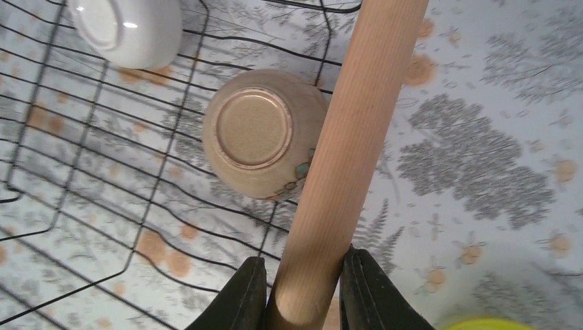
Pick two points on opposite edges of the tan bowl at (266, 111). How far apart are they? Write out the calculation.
Real size ≈ 9.5 cm
Edges: (241, 193), (278, 72)
Size in the image = √((278 - 241)² + (193 - 72)²) = 127 px
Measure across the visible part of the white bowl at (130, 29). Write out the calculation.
Real size ≈ 9.4 cm
Edges: (80, 34), (181, 34)
Size in the image = 181 - 80 = 101 px
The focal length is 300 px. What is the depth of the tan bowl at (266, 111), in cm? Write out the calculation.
Distance = focal length × real size / size in the image = 300 × 9.5 / 127 = 22.4 cm
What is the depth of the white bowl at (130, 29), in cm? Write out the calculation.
Distance = focal length × real size / size in the image = 300 × 9.4 / 101 = 27.9 cm
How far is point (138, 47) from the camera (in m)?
0.277
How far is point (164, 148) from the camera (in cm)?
33.8
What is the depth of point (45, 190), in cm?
38.8
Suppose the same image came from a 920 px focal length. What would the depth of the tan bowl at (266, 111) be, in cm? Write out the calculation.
Distance = focal length × real size / size in the image = 920 × 9.5 / 127 = 68.8 cm
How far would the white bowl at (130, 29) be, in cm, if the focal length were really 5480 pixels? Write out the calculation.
Distance = focal length × real size / size in the image = 5480 × 9.4 / 101 = 510.0 cm
